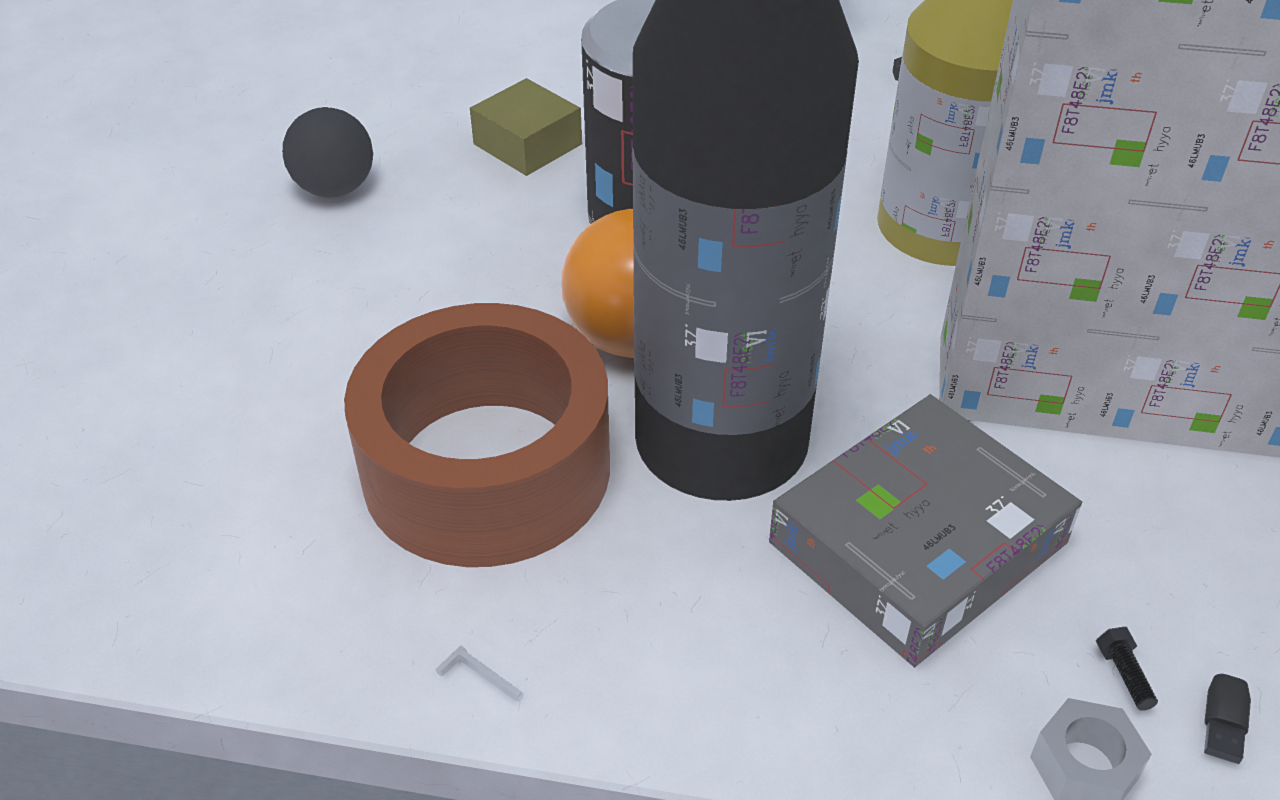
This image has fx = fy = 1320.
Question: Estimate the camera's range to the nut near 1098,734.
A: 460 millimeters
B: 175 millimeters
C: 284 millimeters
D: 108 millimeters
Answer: A: 460 millimeters

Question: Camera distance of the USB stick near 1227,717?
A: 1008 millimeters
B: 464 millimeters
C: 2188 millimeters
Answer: B: 464 millimeters

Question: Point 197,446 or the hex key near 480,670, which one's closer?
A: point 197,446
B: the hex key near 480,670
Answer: B: the hex key near 480,670

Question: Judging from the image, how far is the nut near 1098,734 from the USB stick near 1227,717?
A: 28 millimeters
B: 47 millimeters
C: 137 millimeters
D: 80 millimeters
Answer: B: 47 millimeters

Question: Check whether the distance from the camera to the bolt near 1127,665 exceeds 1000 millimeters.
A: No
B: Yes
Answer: A: No

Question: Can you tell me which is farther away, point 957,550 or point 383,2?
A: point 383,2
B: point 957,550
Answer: A: point 383,2

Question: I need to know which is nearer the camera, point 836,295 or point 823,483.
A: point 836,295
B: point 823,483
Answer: B: point 823,483

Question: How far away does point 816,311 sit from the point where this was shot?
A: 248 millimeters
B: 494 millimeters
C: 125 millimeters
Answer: B: 494 millimeters

